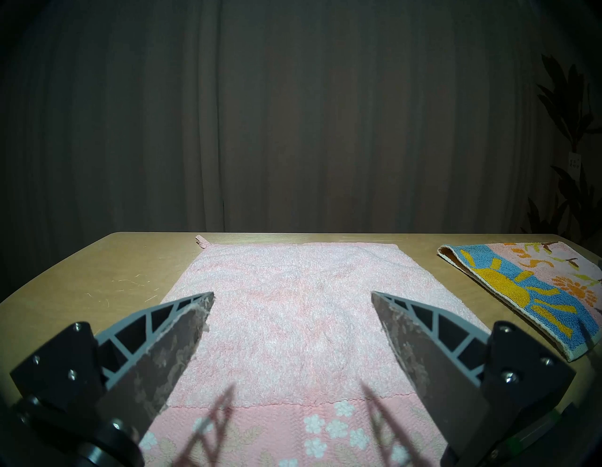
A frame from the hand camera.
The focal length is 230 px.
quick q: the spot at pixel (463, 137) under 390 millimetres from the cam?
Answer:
No.
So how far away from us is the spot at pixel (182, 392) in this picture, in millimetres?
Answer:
138 millimetres.
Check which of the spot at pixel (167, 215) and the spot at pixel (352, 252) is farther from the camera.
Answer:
The spot at pixel (167, 215).
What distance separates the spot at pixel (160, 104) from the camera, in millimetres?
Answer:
849 millimetres.
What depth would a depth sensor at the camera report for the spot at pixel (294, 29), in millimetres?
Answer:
806 millimetres.
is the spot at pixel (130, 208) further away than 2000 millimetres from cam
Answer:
No.
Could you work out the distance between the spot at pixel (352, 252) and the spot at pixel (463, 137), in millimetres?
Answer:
973 millimetres.
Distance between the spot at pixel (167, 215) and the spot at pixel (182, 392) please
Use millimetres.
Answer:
1002 millimetres.
